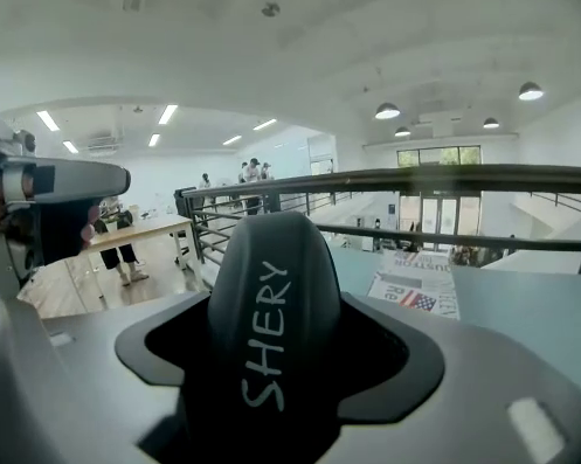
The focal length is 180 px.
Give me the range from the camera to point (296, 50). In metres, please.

2.345 metres

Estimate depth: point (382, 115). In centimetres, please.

293.0 centimetres

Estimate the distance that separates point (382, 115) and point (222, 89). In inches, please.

121.5 inches

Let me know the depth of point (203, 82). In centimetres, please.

172.4 centimetres

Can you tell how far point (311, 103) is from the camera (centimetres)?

343.9 centimetres

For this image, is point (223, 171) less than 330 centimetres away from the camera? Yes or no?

No

